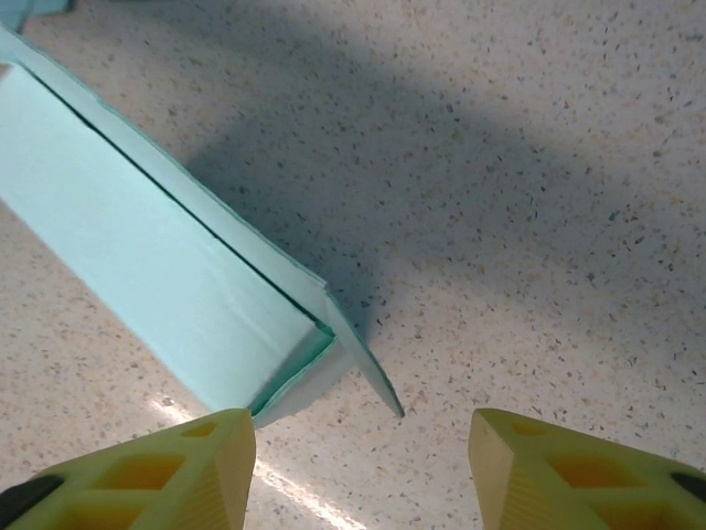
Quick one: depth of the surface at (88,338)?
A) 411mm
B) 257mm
B

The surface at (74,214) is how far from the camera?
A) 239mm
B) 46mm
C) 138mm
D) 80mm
C

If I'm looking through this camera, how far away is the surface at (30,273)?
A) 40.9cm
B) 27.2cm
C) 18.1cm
B

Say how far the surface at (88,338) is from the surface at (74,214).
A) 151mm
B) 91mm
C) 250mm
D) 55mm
A

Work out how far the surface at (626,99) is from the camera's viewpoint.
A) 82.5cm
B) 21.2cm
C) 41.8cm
B

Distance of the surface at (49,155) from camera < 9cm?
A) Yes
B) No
B

